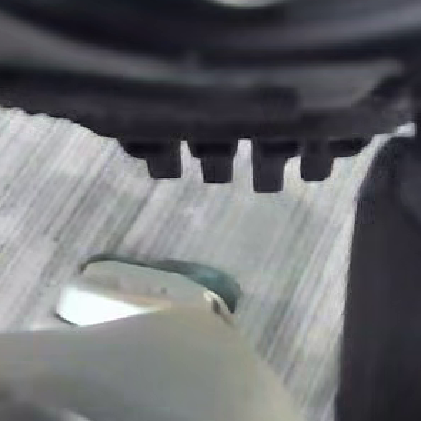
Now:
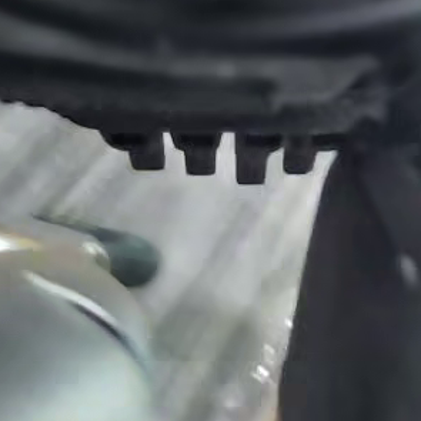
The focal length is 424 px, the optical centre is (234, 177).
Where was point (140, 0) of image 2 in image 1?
moved
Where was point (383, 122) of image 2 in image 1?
moved
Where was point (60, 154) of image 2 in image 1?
[121, 186]
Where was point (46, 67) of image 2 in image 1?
on the gripper
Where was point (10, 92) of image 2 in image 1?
on the gripper
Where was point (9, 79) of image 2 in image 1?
on the gripper
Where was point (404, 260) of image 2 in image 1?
on the gripper
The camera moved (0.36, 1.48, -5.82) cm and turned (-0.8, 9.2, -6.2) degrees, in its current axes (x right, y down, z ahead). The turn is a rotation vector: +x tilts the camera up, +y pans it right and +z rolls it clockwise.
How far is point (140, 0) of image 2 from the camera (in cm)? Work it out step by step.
Same point in image 1: it moved, so can't triangulate
Depth ≈ 4.7 cm
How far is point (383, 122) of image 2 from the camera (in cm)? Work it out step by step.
Same point in image 1: it moved, so can't triangulate
Depth ≈ 5.7 cm
